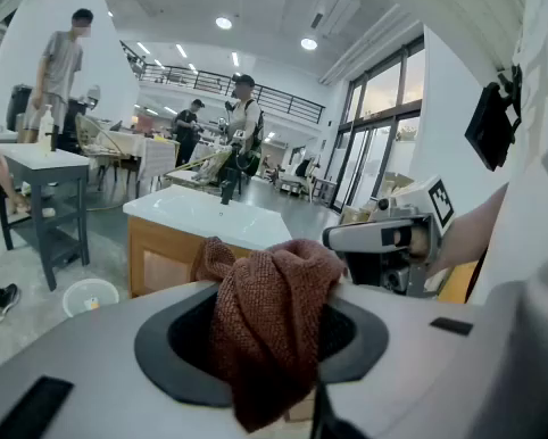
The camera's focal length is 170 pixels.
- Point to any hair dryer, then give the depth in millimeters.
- not in frame
- Point to a cabinet, then give the depth in millimeters.
- 164,256, 511 millimeters
- quick check: the spot at 385,152 or the spot at 379,288 closer to cam?
- the spot at 379,288
- Which of the two, the spot at 389,167 or the spot at 154,323, is further from the camera?
- the spot at 389,167
